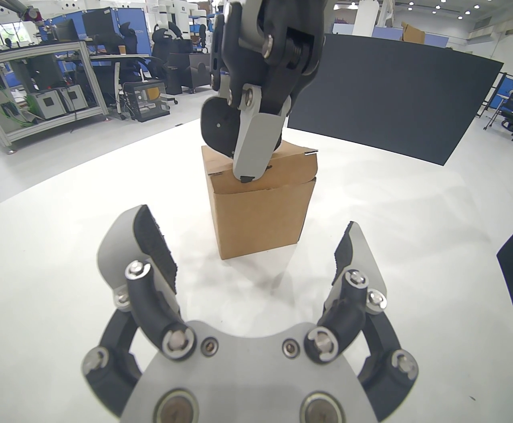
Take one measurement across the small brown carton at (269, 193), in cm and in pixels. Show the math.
Actual size: about 8.7 cm
Opposite edges: (210, 203), (314, 187)
Apparent size = sqrt((314 - 210)^2 + (203 - 187)^2) = 105 px
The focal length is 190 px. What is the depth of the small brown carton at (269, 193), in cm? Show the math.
Depth = focal length * actual size / apparent size = 190 * 8.7 / 105 = 15.7 cm
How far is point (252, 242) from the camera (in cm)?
18.4
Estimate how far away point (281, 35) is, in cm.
7.5
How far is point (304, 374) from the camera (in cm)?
5.0
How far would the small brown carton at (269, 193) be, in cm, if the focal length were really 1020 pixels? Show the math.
Depth = focal length * actual size / apparent size = 1020 * 8.7 / 105 = 84.5 cm
